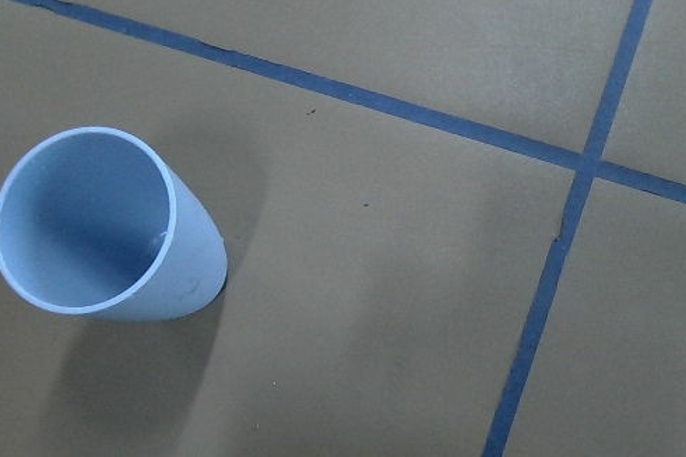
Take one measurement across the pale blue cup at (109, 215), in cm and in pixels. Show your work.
True size ≈ 7.9 cm
Edge pixels: (109, 129), (109, 317)
Apparent size = 317 − 129 = 188 px
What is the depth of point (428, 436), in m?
0.340
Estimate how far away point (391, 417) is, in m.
0.343
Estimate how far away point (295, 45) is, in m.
0.381
